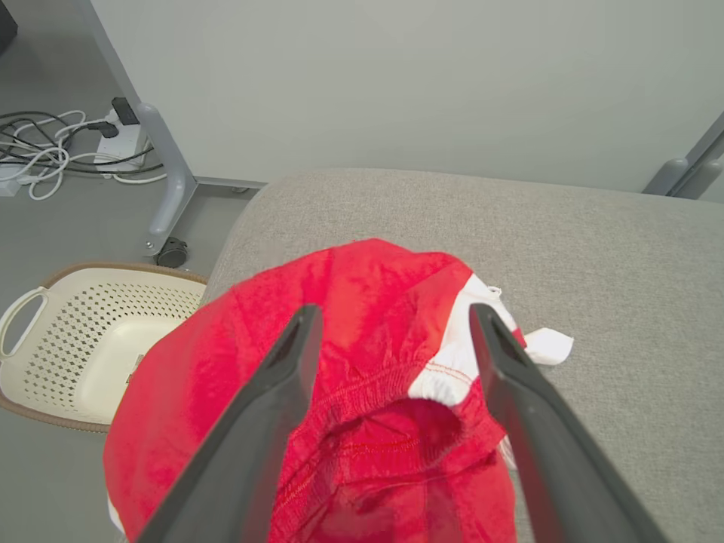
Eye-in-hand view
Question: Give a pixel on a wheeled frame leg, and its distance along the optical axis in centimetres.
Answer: (173, 190), 77.4 cm

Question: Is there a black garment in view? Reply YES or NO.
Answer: NO

